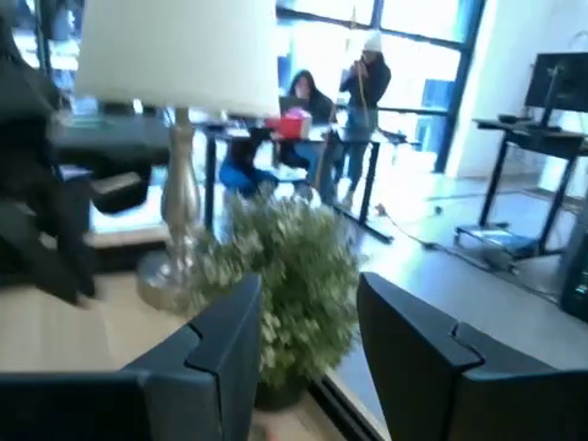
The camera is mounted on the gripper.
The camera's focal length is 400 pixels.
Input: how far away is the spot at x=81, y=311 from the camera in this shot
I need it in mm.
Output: That's 507 mm.
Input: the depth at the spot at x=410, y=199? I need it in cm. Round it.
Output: Estimated at 404 cm.
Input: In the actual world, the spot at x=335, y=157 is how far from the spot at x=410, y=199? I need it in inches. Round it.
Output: It's about 53 in.
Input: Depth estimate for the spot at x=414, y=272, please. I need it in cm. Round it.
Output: It's roughly 260 cm from the lens.
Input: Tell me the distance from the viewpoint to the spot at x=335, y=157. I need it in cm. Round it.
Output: 303 cm, roughly.
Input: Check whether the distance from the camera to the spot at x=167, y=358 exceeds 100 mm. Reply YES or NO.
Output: NO
